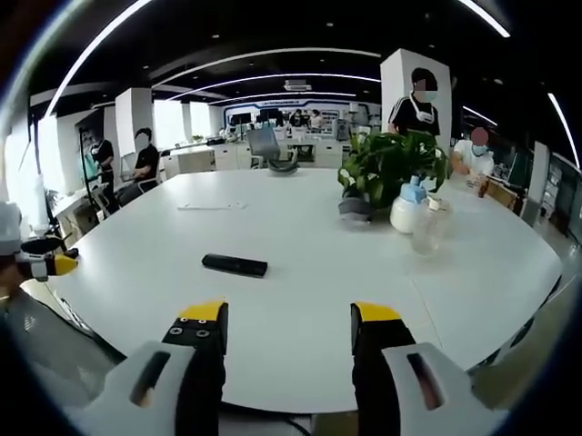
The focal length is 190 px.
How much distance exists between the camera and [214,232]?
20.38 inches

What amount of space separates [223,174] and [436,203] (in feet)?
3.624

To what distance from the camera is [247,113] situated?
4.952 meters

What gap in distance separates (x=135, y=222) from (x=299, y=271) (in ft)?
2.275

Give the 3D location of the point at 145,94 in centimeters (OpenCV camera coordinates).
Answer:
(-358.4, -308.7, 301.0)

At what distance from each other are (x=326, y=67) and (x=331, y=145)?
2.744 meters

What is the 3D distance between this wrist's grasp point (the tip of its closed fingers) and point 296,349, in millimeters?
168

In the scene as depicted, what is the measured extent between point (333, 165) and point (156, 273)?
260.9 centimetres

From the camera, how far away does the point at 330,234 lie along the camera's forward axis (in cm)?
49.4

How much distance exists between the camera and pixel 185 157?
2867 mm

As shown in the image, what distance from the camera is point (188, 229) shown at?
539 mm

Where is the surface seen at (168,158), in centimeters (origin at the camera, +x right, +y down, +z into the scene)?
(-213.7, -103.9, 280.6)

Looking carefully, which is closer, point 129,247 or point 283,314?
point 283,314

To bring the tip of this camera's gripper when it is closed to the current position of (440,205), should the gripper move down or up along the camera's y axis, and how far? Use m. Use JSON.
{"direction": "up", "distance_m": 0.079}

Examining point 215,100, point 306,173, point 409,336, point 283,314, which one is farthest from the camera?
point 215,100

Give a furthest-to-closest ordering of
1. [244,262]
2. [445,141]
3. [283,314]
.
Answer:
1. [445,141]
2. [244,262]
3. [283,314]

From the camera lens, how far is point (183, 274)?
363mm

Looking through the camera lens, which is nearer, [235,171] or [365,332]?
[365,332]

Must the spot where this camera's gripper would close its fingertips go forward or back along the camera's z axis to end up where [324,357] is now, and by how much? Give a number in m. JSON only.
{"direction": "forward", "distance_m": 0.083}

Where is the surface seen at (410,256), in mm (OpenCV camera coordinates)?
(294, 96, 387)

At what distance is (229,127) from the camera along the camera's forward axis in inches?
201.22

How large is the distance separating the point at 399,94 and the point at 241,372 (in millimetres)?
3245

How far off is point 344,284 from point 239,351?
222mm

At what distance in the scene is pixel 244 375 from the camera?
18.5 cm

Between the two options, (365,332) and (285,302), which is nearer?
(365,332)

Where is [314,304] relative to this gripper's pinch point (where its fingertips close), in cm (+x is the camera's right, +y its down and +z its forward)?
(3.2, 9.6, 17.3)

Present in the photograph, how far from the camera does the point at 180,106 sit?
4518 millimetres
